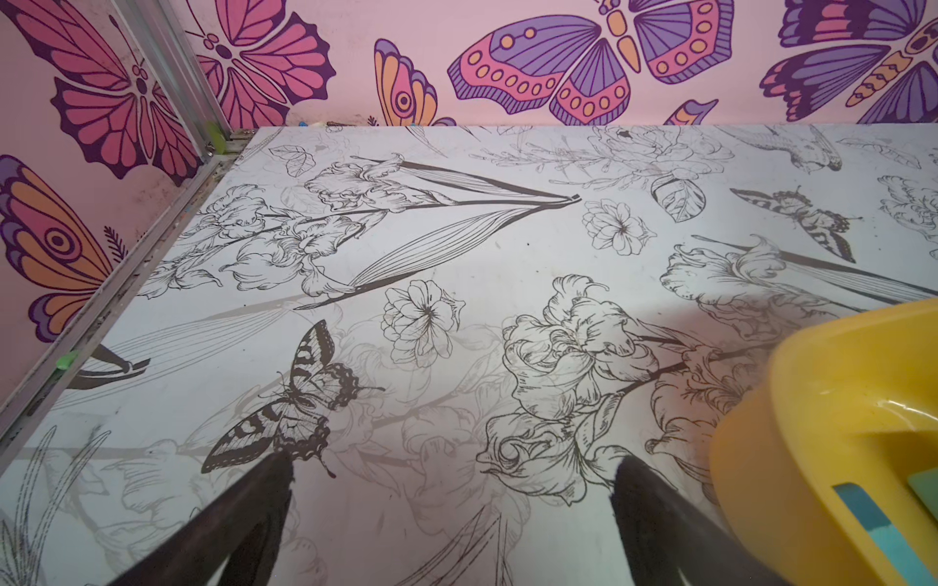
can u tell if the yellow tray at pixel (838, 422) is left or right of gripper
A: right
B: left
A

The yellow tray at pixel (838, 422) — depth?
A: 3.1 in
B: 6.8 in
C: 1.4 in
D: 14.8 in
B

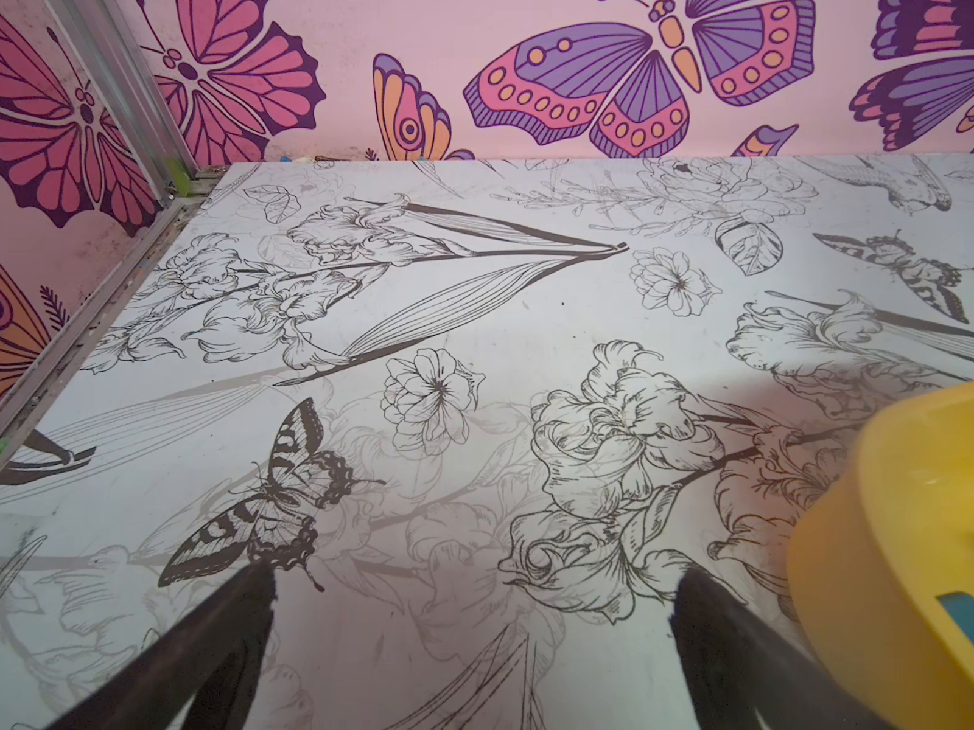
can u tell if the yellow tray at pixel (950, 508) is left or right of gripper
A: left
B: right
B

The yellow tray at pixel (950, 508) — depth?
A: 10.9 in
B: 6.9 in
B

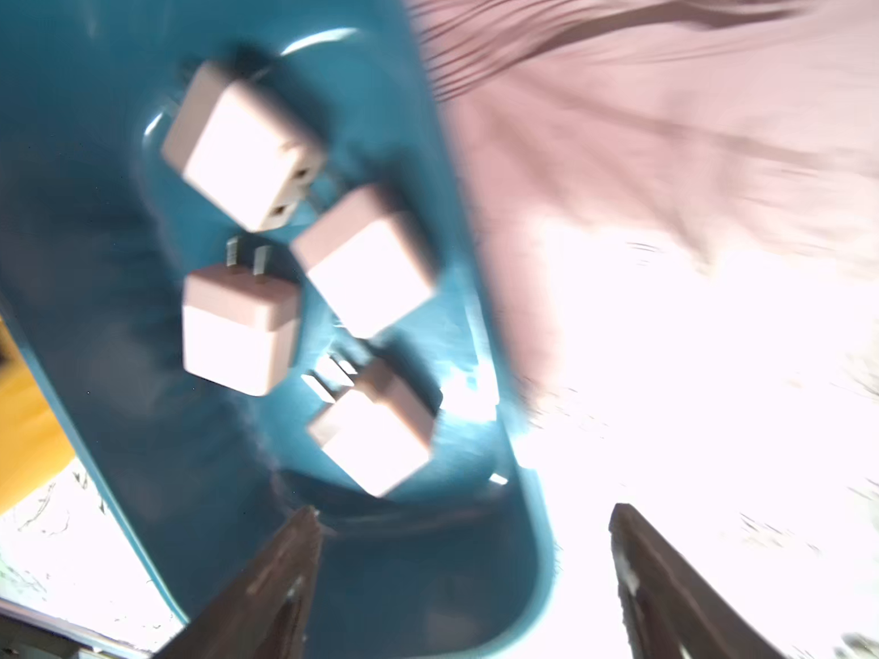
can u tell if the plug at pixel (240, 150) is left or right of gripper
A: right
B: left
B

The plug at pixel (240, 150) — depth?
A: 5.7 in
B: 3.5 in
A

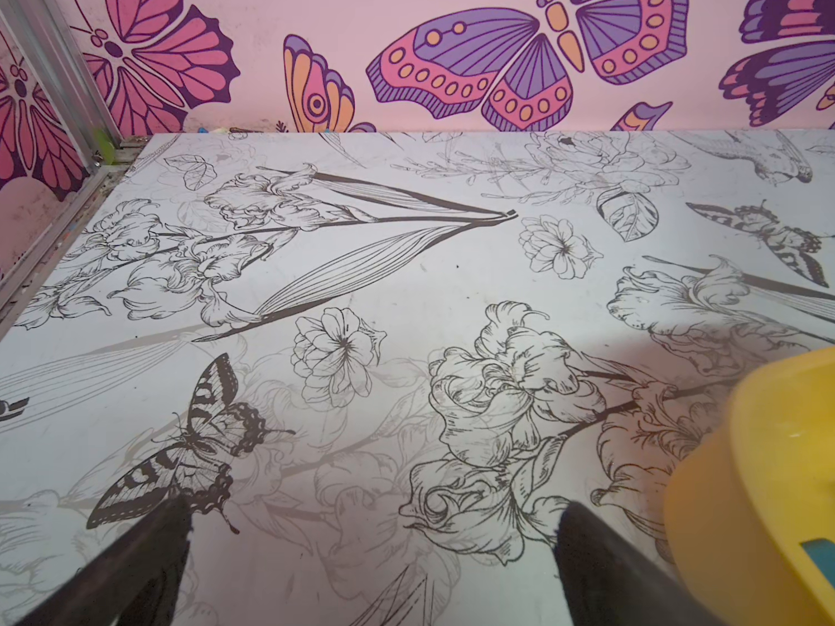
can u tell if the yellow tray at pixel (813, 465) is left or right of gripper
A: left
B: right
B

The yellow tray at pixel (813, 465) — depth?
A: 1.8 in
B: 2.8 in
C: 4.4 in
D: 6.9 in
D

